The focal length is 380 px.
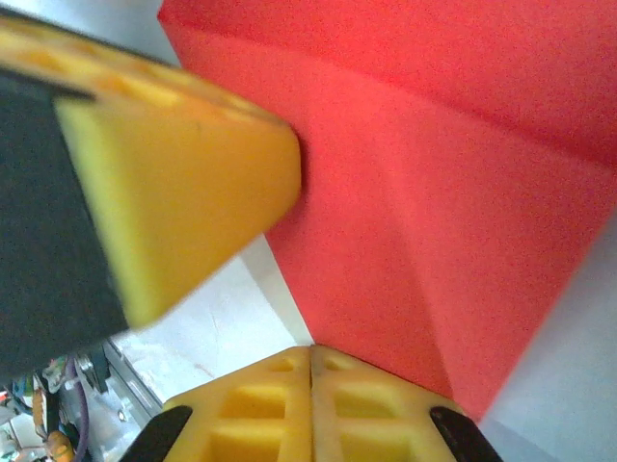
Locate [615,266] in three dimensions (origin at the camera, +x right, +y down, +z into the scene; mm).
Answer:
(37, 4, 45)

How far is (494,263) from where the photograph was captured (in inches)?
2.17

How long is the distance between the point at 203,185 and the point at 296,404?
4.0cm

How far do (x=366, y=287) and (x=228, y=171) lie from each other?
0.035 metres

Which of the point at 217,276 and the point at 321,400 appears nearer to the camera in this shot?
the point at 321,400

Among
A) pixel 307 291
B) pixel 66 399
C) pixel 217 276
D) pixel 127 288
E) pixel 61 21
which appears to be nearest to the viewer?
pixel 127 288

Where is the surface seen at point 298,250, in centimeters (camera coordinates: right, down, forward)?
(-0.2, 0.4, 8.5)

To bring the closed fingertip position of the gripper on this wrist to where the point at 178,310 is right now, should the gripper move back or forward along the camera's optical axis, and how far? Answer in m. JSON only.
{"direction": "forward", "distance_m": 0.057}

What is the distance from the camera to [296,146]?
71mm

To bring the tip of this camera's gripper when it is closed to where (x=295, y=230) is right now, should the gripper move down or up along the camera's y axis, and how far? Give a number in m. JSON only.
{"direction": "up", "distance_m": 0.034}

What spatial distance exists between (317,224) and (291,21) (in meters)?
0.038

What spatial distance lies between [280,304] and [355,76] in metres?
0.060

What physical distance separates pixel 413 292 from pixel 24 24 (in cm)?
8.6

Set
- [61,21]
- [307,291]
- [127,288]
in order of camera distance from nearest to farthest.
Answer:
[127,288], [307,291], [61,21]

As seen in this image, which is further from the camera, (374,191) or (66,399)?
(66,399)

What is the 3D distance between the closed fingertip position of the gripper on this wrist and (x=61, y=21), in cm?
15.4

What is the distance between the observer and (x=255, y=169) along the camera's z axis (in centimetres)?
6.5

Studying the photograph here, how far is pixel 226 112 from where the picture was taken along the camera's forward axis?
0.062 meters

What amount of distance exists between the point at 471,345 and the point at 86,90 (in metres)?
0.067

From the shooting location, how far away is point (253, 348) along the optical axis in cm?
11.7

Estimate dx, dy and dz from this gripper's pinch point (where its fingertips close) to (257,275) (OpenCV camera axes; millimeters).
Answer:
(-14, -22, 8)

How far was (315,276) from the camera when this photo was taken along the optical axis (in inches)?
3.29

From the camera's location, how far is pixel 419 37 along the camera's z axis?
5.2 cm

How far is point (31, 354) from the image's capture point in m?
0.058

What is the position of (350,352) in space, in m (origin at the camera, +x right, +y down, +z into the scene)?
(0.010, 0.027, 0.084)

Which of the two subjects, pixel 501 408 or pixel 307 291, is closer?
pixel 501 408

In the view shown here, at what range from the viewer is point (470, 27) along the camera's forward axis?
0.048m
